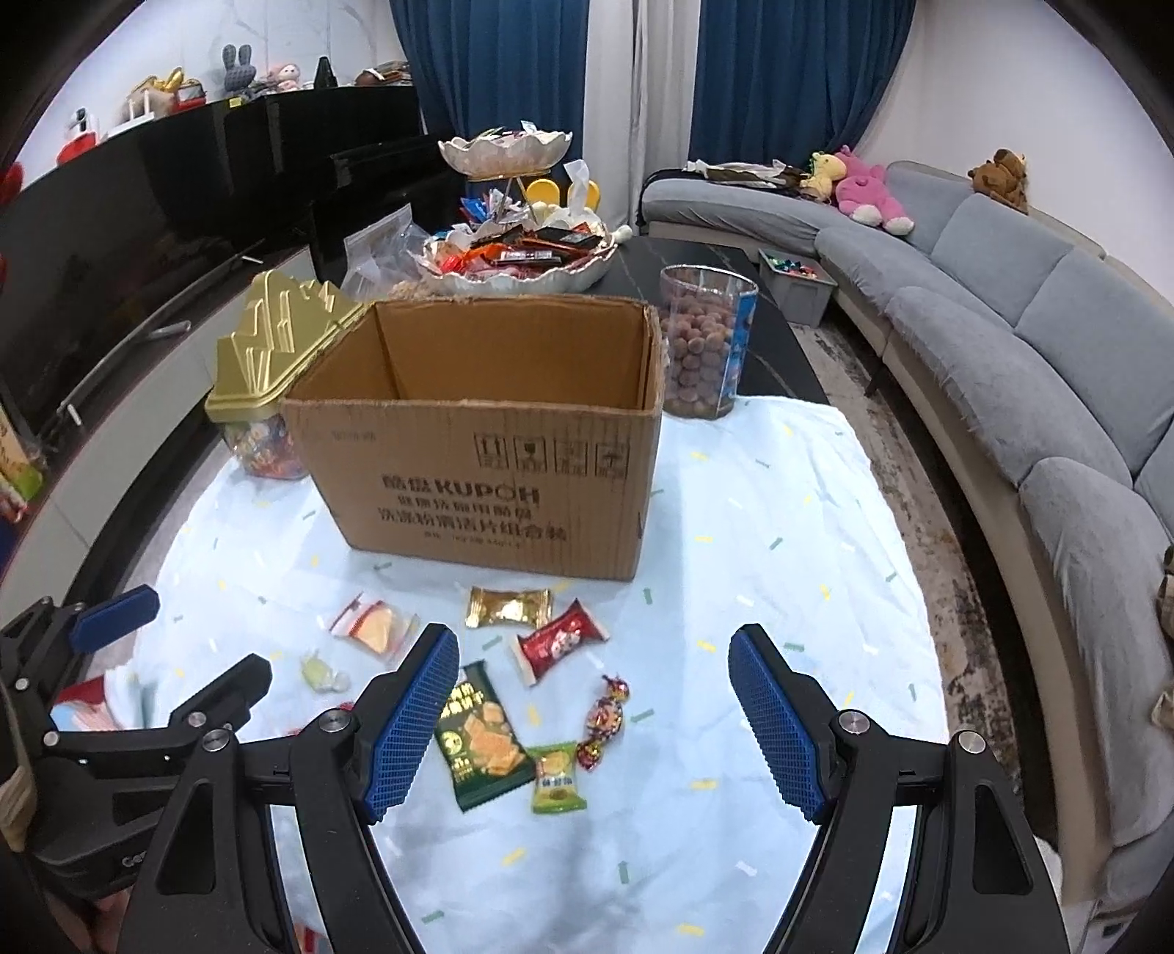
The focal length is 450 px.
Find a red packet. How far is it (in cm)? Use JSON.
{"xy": [560, 643], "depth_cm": 27.8}
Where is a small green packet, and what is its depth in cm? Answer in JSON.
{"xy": [558, 778], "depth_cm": 22.2}
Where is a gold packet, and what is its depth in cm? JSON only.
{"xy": [508, 607], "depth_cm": 30.5}
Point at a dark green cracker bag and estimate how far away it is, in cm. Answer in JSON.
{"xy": [481, 738], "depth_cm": 23.9}
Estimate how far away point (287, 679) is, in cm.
25.9
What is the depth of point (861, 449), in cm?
44.9
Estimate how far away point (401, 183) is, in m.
1.588
